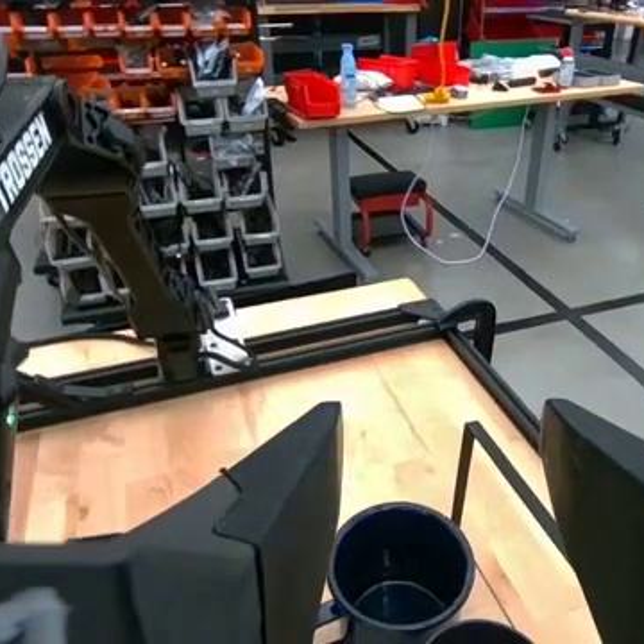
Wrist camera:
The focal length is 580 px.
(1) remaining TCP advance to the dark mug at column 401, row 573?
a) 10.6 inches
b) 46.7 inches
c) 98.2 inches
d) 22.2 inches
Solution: a
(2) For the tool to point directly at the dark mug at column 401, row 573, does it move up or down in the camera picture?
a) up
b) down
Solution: b
